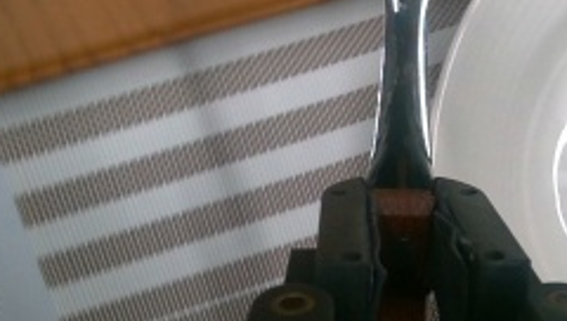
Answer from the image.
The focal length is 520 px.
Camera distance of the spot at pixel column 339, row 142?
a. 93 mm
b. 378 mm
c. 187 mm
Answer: c
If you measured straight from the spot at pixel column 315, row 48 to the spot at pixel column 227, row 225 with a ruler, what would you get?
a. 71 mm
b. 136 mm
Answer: a
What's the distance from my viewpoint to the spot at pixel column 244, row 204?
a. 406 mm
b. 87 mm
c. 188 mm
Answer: c
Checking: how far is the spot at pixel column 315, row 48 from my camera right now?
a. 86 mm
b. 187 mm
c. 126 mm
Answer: b
